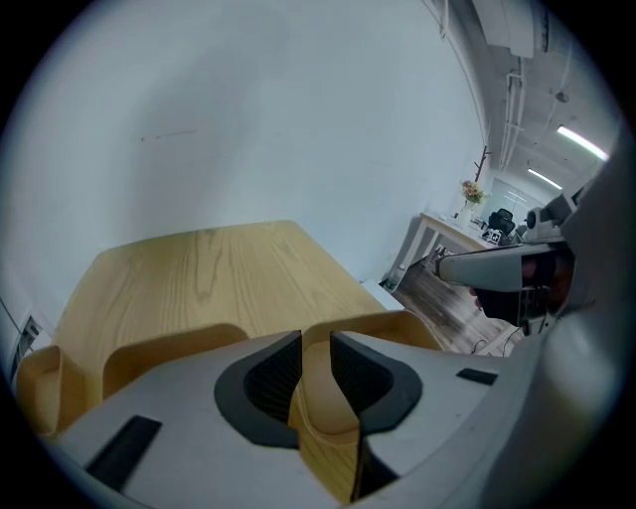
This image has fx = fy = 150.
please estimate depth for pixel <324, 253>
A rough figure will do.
344 millimeters.
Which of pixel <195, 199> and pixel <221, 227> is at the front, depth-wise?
Pixel <195, 199>.
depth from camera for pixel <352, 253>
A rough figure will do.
754 millimeters.
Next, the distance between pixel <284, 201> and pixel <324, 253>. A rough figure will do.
210 millimeters.
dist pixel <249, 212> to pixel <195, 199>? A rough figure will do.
146 millimeters.
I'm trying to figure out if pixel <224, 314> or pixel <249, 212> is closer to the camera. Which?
Pixel <224, 314>.
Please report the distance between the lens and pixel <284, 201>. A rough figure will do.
427 millimeters.
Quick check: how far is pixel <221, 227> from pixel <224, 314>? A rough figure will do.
278 millimeters.
